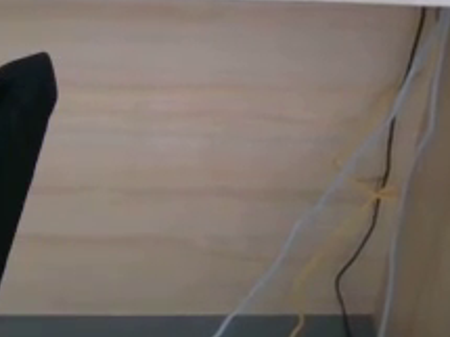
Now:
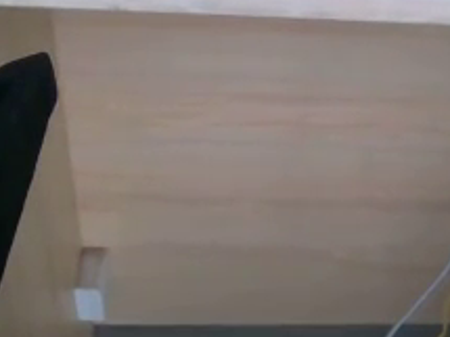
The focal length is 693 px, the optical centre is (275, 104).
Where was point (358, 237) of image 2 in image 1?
[214, 223]
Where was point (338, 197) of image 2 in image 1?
[184, 183]
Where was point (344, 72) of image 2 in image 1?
[162, 56]
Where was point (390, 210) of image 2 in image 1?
[240, 196]
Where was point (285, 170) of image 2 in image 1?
[125, 154]
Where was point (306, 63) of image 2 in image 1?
[123, 47]
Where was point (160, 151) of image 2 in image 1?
out of view
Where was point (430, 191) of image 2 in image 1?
[275, 178]
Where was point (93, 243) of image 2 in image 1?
out of view
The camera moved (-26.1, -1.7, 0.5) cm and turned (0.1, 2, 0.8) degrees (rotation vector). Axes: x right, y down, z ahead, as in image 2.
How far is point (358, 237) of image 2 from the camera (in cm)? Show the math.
In image 1: (214, 223)
Lens distortion: small
Without the rotation = (214, 223) rotated by (-0.1, -2, -0.8) degrees = (191, 226)
Parallax in x = 191 - 358 = -167 px
Pixels from centre = 191 - 275 = -84 px
Depth = (focal length · move right - pixels from centre · move ahead) / parallax = (693 · (-26.1) - (-84) · 0.5) / (-167) = (-18087.3 - (-42)) / (-167) = -18045.3 / (-167) = 108.1 cm
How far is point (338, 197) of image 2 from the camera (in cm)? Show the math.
In image 1: (184, 183)
Lens distortion: small
Without the rotation = (184, 183) rotated by (-0.1, -2, -0.8) degrees = (160, 186)
Parallax in x = 160 - 338 = -178 px
Pixels from centre = 160 - 275 = -115 px
Depth = (focal length · move right - pixels from centre · move ahead) / parallax = (693 · (-26.1) - (-115) · 0.5) / (-178) = (-18087.3 - (-57.5)) / (-178) = -18029.8 / (-178) = 101.3 cm
